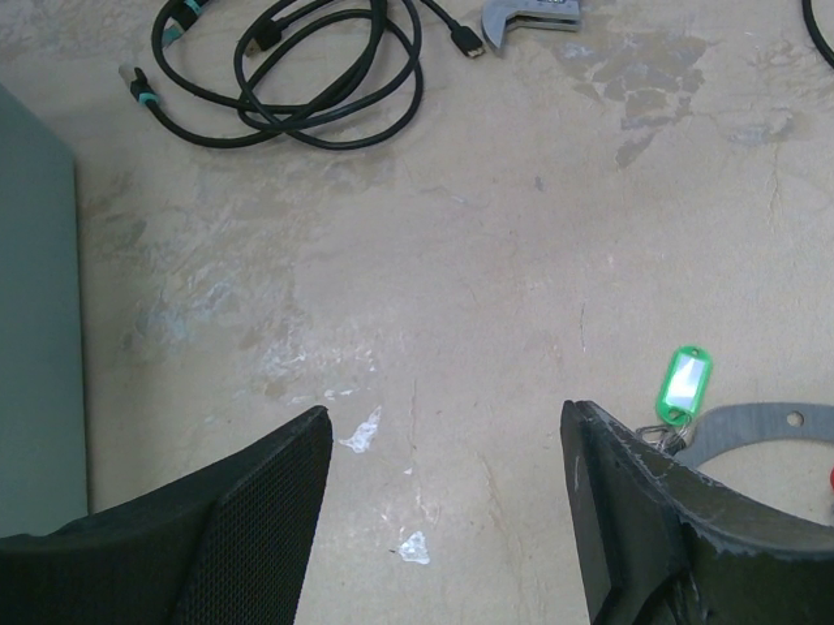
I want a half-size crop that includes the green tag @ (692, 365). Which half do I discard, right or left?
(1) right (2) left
(2)

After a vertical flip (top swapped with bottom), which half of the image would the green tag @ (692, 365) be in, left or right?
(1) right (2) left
(1)

